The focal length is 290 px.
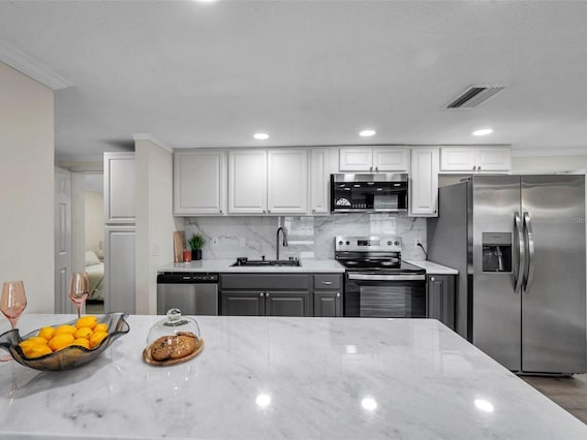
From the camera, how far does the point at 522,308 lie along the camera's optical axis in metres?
2.79

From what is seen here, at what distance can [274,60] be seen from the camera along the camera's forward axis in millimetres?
1628

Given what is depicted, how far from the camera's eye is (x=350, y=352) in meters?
1.12

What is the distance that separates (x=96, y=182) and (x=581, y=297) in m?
7.42

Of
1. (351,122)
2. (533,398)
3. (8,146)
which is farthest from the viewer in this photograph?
(351,122)

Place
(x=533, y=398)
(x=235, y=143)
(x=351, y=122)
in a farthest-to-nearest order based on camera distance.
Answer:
(x=235, y=143) → (x=351, y=122) → (x=533, y=398)

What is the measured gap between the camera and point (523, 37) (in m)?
1.48

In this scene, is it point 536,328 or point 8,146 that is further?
point 536,328

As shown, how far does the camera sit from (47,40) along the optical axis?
1.40m

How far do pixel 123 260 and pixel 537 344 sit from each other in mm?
4217

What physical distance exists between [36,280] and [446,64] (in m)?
2.66

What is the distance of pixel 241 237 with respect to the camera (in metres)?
3.81

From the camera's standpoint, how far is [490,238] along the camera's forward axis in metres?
2.80

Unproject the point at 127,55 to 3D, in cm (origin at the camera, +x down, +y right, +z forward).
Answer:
(-89, -90, 155)

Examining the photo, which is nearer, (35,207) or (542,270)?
(35,207)

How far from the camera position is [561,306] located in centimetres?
279

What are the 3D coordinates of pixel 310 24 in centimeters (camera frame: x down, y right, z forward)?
(-89, 7, 134)

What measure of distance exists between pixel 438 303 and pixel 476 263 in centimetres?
54

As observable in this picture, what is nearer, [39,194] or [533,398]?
[533,398]

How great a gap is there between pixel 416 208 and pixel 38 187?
11.3ft

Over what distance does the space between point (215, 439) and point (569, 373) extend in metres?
3.59

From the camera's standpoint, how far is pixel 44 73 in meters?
1.65

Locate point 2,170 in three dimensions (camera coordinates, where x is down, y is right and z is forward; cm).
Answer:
(-25, -149, 143)
